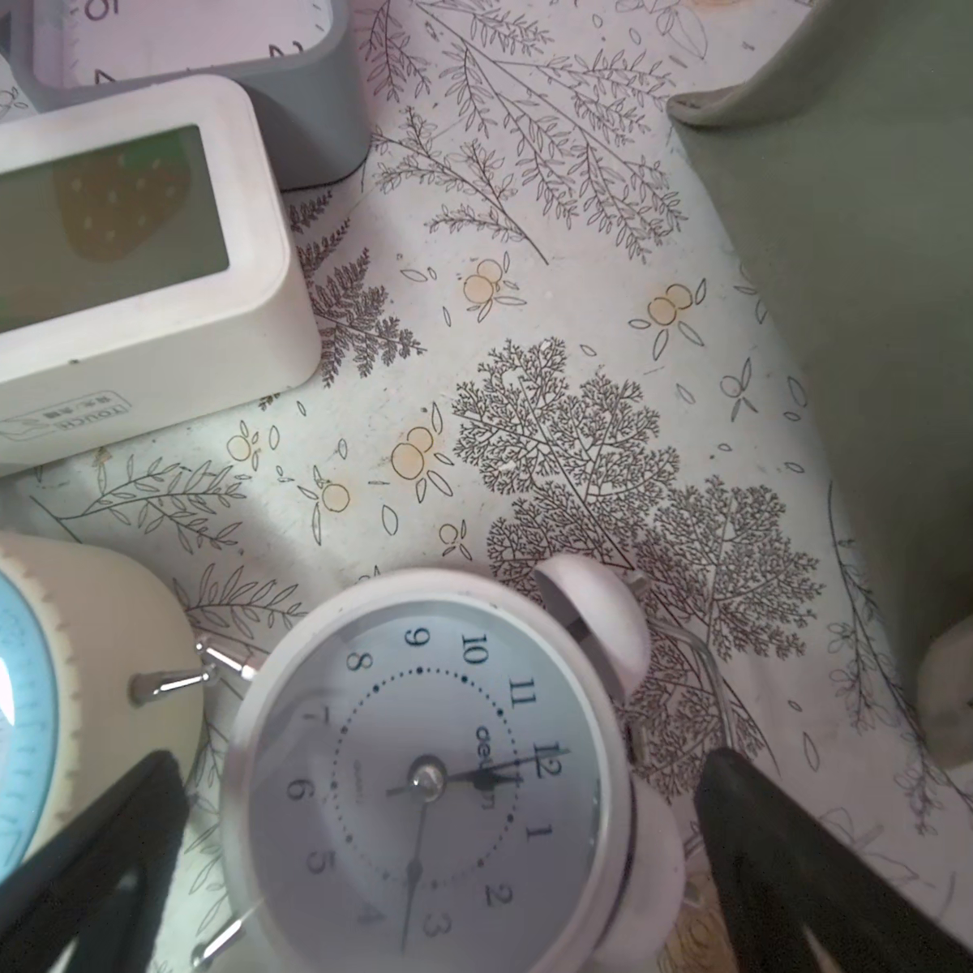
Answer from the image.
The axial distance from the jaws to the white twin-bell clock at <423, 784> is 6 millimeters.
